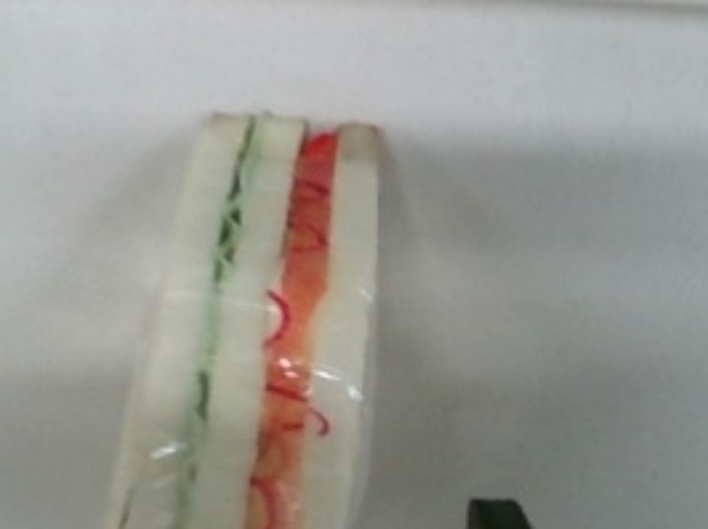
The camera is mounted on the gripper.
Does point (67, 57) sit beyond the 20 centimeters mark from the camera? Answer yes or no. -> Yes
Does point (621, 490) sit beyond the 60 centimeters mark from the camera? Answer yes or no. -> No
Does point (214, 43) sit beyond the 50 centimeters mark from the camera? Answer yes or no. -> No
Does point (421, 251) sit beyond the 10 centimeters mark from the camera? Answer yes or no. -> Yes
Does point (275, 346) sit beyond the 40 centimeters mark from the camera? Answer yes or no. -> No
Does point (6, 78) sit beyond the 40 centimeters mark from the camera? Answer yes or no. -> No
